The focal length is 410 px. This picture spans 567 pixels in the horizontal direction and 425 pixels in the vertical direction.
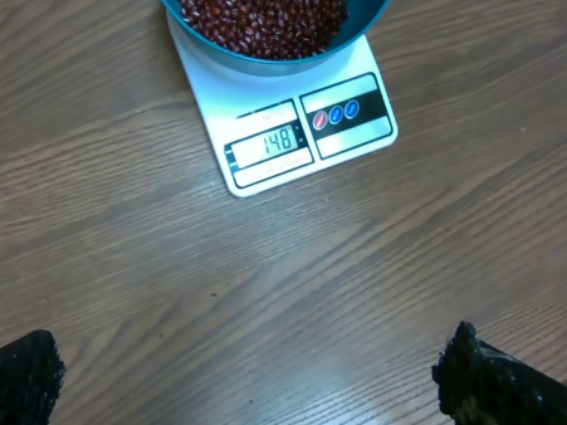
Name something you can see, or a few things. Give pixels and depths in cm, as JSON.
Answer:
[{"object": "scale", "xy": [289, 132], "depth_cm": 33.6}]

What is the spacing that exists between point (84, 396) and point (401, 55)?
39.5 centimetres

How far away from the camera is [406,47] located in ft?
1.231

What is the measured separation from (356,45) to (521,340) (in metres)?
0.291

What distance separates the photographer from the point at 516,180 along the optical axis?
37.9 centimetres

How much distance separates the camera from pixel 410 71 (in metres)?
0.374

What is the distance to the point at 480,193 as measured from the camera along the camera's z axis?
37.3 centimetres

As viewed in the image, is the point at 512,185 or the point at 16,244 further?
the point at 512,185

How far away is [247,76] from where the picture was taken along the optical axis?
32.9cm

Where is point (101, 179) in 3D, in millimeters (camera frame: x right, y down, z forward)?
(-151, -28, 329)

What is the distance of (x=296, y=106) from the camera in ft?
1.102

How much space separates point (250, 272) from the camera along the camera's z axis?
340 millimetres

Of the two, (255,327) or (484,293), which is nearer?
(255,327)

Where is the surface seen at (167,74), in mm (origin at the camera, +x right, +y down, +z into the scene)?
(-100, -118, 344)

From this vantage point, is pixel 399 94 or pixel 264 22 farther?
pixel 399 94

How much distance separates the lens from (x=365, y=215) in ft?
1.171

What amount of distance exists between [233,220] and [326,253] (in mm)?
83

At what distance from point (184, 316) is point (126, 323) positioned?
47mm
